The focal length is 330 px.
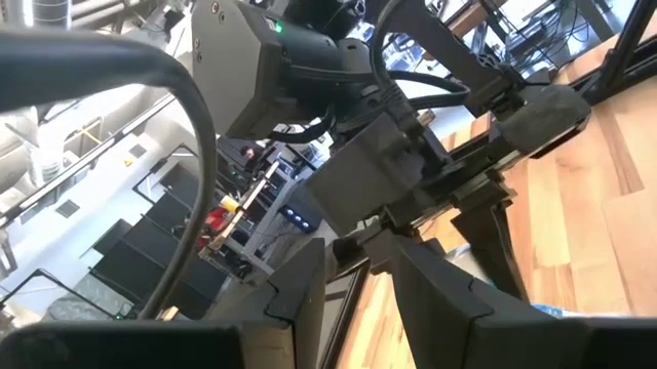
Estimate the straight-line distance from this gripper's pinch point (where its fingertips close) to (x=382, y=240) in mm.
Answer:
87

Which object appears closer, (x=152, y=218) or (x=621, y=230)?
(x=621, y=230)

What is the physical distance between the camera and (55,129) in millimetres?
2983

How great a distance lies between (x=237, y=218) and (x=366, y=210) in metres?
3.54

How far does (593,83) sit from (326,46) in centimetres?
54.3

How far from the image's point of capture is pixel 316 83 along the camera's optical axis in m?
0.17

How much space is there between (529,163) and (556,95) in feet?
1.60

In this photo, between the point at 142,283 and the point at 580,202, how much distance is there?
4204 millimetres

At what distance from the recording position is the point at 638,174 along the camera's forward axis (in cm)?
40.0

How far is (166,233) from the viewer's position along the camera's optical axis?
12.994 ft

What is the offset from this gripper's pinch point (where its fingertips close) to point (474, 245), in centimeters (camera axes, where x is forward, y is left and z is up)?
(6.3, -6.5, -1.1)

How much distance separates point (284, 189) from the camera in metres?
4.00

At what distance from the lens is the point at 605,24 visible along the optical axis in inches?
57.50

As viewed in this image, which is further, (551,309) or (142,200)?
(142,200)

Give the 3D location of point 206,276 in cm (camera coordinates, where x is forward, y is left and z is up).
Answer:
(385.0, 143.7, -103.2)

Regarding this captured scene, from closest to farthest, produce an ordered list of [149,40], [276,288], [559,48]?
1. [276,288]
2. [559,48]
3. [149,40]

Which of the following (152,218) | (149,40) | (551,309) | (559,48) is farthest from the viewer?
(152,218)

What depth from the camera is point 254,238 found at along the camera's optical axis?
361.8cm

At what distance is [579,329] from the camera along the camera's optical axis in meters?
0.04

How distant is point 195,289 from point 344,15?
4.12 metres

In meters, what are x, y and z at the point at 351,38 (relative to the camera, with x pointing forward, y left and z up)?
(0.220, -0.014, 0.099)

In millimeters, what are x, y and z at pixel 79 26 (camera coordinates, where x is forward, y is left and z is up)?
(2939, 2244, 1445)

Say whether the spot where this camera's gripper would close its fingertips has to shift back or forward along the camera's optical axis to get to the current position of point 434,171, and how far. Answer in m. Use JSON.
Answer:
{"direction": "forward", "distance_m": 0.069}

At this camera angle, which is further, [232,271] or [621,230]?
[232,271]

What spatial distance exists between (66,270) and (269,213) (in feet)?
7.48

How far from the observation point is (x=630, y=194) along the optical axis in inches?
15.38

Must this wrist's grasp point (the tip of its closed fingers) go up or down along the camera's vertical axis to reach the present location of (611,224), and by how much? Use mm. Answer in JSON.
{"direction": "down", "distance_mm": 25}
